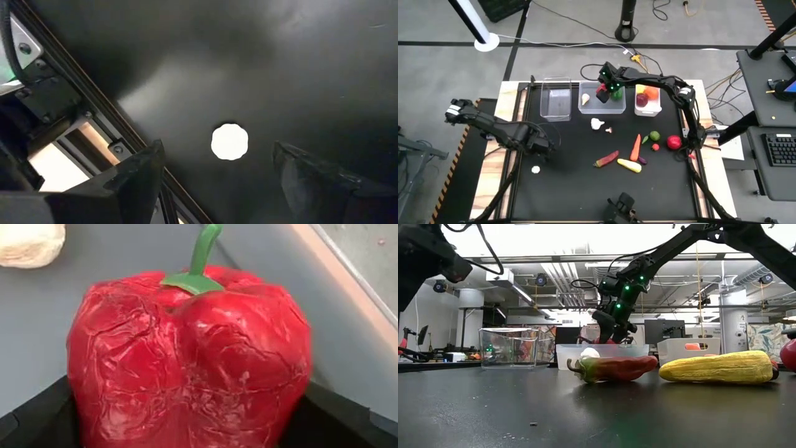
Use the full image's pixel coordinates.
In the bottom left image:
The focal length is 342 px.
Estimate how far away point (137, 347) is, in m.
0.074
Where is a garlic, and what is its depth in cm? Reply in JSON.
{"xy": [10, 224], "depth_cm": 15.0}
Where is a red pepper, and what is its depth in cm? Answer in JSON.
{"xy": [188, 391], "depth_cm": 7.8}
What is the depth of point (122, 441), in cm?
8.1
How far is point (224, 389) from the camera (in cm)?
7.5
